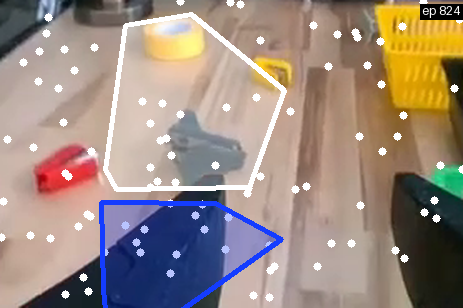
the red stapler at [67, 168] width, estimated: 27 mm
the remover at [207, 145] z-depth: 367 mm
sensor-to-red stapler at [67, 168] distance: 358 mm
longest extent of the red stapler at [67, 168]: 41 mm
